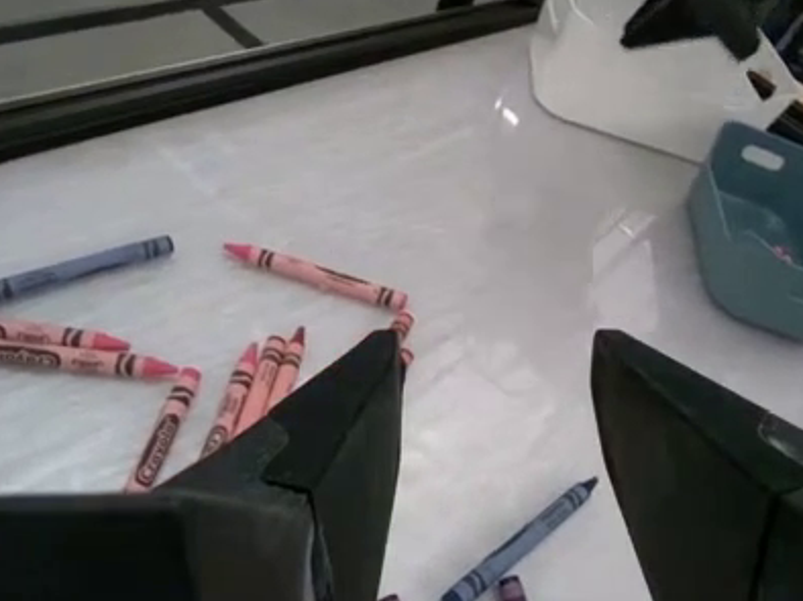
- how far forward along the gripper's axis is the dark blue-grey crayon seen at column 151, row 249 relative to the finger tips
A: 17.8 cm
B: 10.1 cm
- A
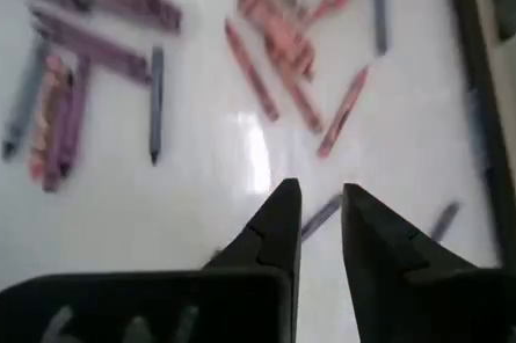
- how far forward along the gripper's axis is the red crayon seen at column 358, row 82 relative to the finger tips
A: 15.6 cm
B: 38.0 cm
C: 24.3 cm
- C
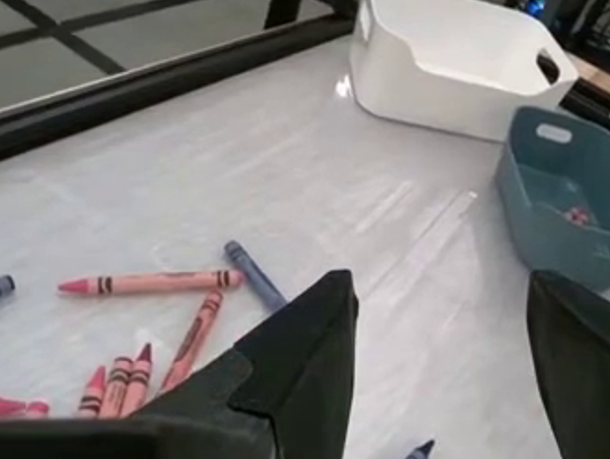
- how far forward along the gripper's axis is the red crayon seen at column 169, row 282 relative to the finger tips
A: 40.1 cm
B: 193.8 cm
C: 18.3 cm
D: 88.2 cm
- C
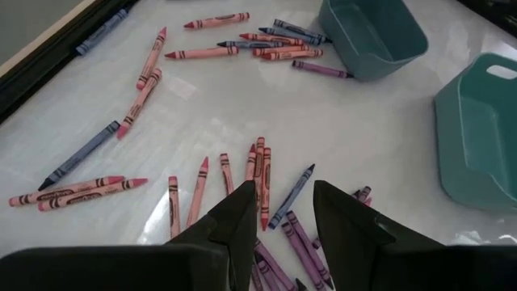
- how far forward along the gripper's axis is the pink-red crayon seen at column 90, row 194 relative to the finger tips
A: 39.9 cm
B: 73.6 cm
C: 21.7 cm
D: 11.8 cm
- D
